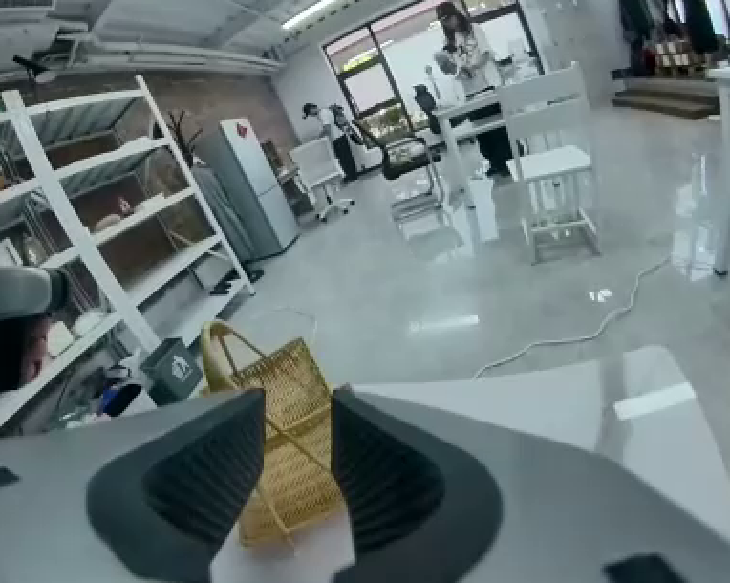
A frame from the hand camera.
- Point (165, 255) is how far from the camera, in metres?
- It's about 2.102 metres away.
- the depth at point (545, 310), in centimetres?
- That's 115.6 centimetres.
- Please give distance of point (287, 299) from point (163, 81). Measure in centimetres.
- I get 284.0 centimetres.
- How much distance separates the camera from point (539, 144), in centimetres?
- It's roughly 234.1 centimetres from the lens.
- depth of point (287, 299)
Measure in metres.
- About 2.050 metres from the camera.
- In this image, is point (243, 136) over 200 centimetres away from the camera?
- yes
